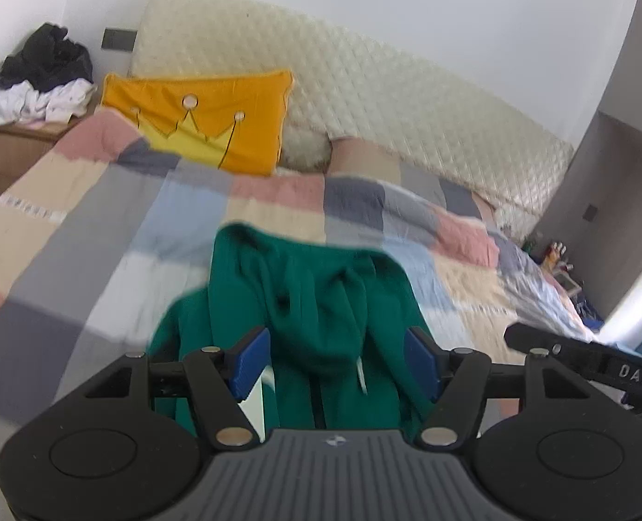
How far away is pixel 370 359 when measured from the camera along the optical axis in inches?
20.54

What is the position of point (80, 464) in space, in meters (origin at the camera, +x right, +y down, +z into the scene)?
(-0.045, 0.038, 0.045)

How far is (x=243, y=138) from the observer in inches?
40.01

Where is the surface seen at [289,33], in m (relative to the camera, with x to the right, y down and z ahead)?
(-0.118, -0.782, 1.018)

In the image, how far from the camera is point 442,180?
1.256 metres

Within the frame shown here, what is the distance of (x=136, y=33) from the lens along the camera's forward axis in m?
1.032

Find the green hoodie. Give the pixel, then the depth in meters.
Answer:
[310, 315], 0.500 meters

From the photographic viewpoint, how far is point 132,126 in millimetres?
845

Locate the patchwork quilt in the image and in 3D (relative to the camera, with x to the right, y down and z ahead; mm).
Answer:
(83, 221), at (-487, -75, 591)

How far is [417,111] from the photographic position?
46.14 inches

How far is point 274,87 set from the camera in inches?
40.61

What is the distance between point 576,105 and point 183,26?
5.654 feet

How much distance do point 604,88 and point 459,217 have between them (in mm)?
1157

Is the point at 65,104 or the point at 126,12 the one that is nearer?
the point at 65,104

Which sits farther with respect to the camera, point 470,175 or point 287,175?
point 470,175

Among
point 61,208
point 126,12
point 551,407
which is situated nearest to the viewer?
point 551,407

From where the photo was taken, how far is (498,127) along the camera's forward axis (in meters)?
1.207

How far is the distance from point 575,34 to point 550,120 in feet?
1.529

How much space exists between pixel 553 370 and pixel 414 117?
49.99 inches
